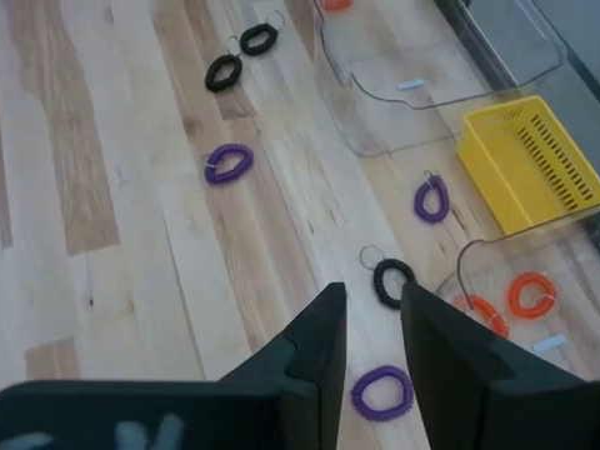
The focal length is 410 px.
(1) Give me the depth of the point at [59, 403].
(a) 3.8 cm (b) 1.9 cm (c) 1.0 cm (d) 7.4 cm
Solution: (a)
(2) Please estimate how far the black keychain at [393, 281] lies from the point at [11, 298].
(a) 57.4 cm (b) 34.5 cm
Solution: (b)
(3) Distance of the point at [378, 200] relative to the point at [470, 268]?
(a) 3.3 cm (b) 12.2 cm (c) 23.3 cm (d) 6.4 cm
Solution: (b)
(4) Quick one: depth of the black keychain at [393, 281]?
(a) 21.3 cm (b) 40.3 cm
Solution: (b)
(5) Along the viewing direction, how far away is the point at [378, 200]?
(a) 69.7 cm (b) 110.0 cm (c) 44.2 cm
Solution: (c)
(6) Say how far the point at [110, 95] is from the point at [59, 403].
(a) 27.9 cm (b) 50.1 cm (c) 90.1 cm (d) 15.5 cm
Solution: (b)
